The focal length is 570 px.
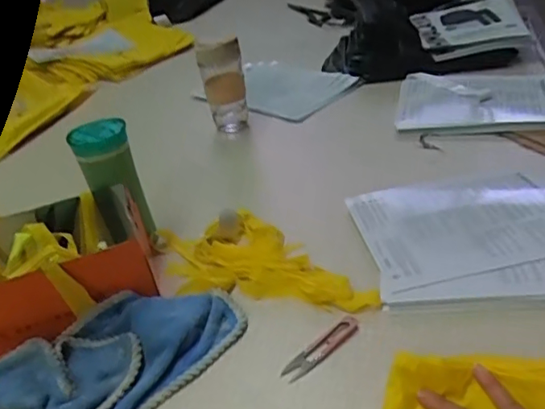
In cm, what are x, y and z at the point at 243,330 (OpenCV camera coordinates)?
(-3.3, 14.4, 64.4)

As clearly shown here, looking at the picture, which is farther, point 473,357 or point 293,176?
point 293,176

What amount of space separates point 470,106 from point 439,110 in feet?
0.200

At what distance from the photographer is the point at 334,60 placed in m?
1.216

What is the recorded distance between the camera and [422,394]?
49.9cm

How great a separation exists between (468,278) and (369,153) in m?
0.386

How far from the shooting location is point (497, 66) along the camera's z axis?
1.302 metres

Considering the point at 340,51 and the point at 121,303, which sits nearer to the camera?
the point at 121,303

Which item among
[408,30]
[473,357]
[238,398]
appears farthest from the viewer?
[408,30]

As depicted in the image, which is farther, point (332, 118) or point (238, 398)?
point (332, 118)

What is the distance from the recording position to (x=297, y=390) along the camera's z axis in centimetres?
56.7

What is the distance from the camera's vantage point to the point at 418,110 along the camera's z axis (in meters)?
1.067

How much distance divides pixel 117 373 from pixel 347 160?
1.897ft

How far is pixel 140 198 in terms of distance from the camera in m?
0.809

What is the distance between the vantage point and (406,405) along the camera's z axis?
50.0 centimetres

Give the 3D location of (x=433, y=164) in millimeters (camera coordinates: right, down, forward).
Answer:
(274, -68, 961)

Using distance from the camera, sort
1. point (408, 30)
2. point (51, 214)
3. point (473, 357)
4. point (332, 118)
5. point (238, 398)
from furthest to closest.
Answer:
point (408, 30) > point (332, 118) > point (51, 214) > point (238, 398) > point (473, 357)

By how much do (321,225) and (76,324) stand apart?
59.0 centimetres

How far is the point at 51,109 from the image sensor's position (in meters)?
1.250

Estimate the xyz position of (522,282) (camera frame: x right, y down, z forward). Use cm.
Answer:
(28.0, 8.7, 63.5)

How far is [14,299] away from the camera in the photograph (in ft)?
2.094

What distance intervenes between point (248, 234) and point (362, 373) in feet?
0.950

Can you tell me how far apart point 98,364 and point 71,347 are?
48mm
